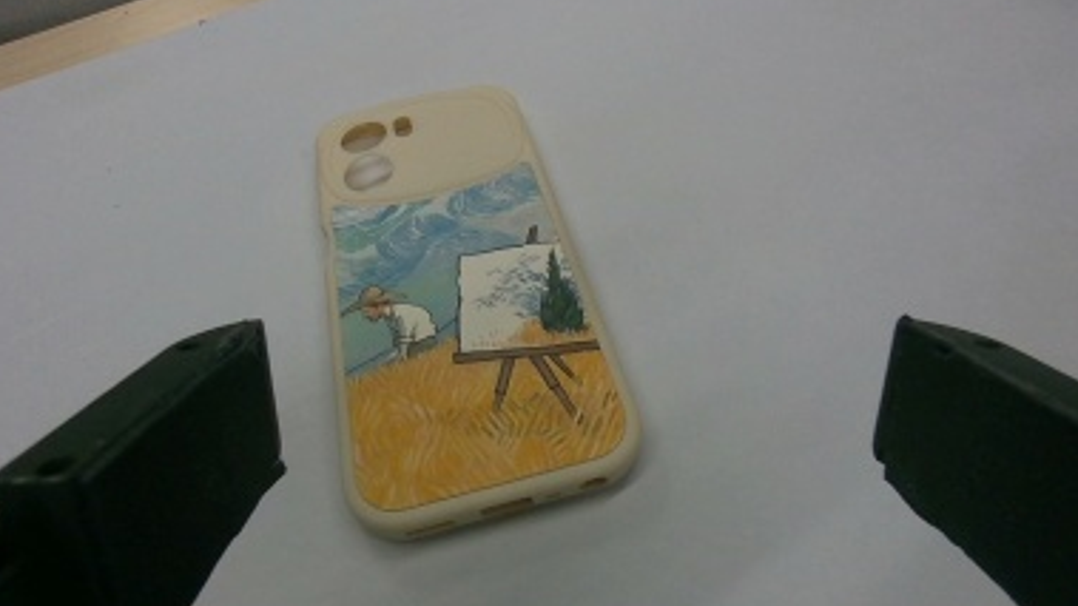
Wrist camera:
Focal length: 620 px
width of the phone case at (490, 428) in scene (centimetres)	7.9
